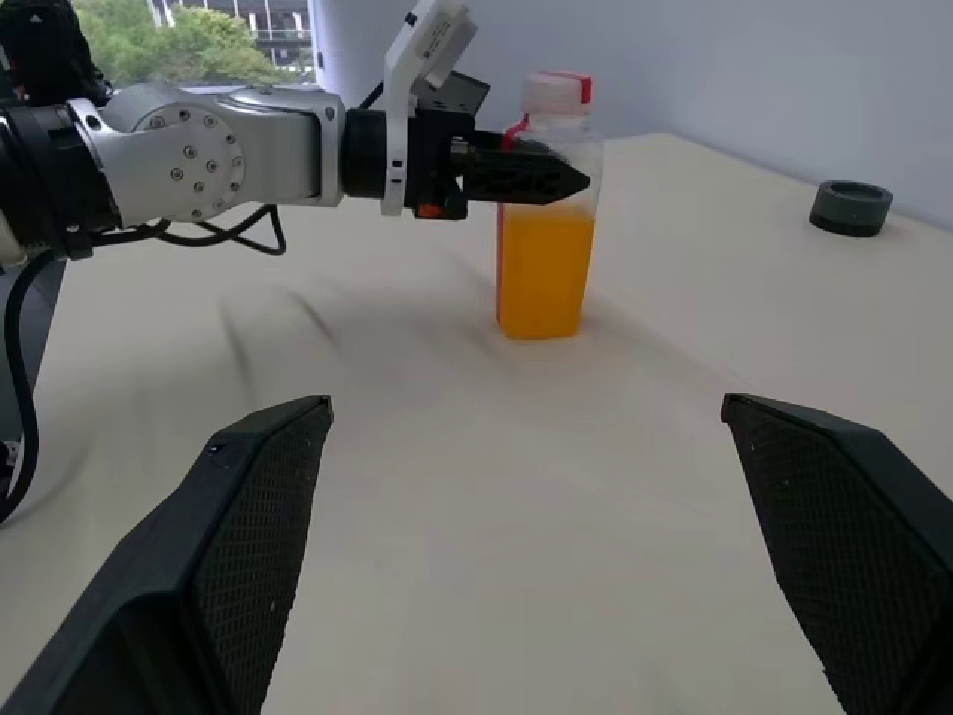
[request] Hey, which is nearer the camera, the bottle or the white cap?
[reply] white cap
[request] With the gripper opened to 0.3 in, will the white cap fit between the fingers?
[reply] no
